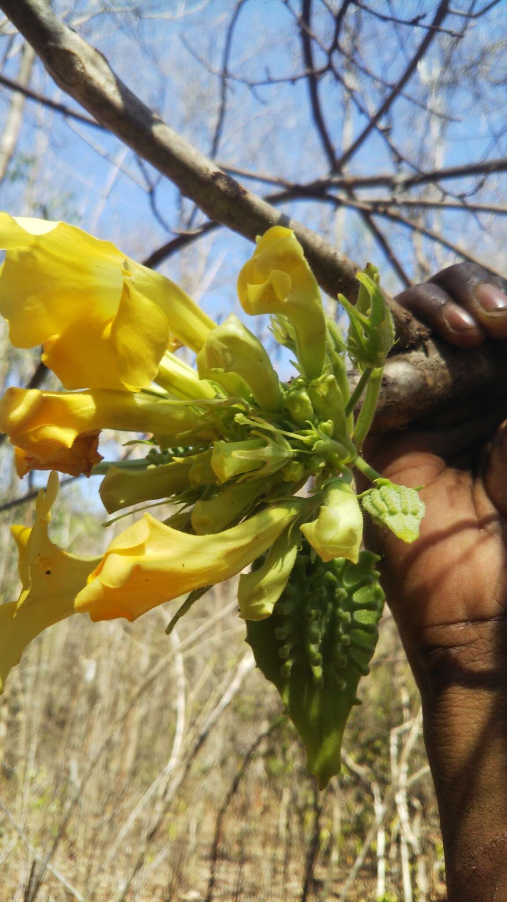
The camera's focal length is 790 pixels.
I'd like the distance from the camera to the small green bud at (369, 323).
Approx. 29 centimetres
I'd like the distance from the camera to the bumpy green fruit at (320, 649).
Approx. 31 centimetres
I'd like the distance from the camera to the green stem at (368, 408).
Approx. 31 centimetres
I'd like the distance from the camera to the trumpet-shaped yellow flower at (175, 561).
Approx. 25 centimetres
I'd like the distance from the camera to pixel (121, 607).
Approx. 24 centimetres
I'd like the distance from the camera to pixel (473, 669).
Approx. 36 centimetres
